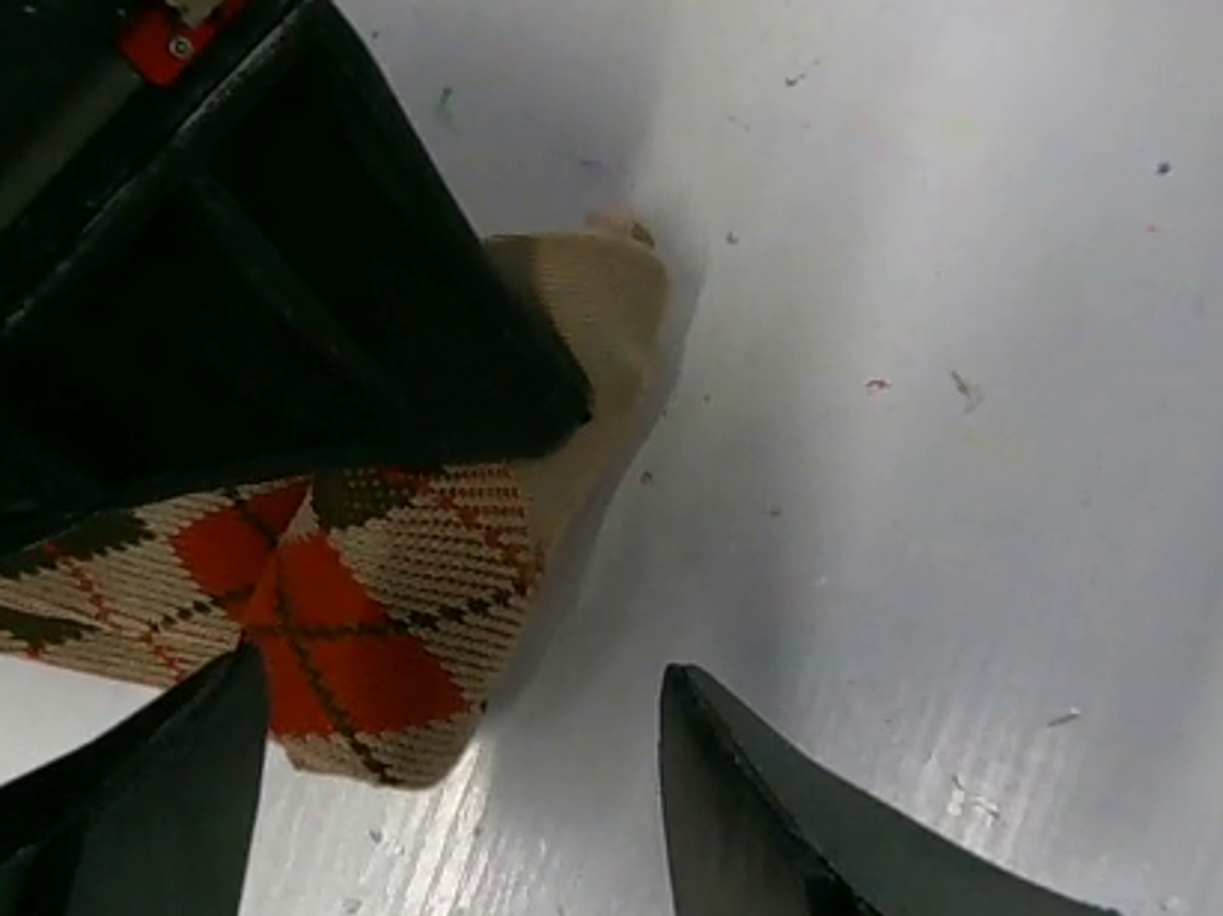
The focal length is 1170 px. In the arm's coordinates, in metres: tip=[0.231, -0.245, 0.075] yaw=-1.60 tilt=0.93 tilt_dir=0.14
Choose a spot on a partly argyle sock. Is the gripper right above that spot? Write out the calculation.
Partly argyle sock: pixel (382, 584)
Spot straight below the gripper: (557, 659)
Gap right in the picture ≈ -0.019 m
Gap up in the picture ≈ 0.012 m
Picture right, in the arm's axes = (cos(yaw), sin(yaw)) = (cos(-1.60), sin(-1.60)) = (-0.029, -1.000)
Picture up, in the arm's axes = (-sin(yaw), cos(yaw)) = (1.000, -0.029)
Move = gap right × picture right + gap up × picture up = -0.019 × (-0.029, -1.000) + 0.012 × (1.000, -0.029) = (0.013, 0.019) m
Goal = tip + move = (0.231, -0.245) + (0.013, 0.019) = (0.244, -0.226) m
Length of the move = √(0.013² + 0.019²) = 0.023 m
Lined up (within 0.02 m)? 0.023 ≥ 0.02, so no
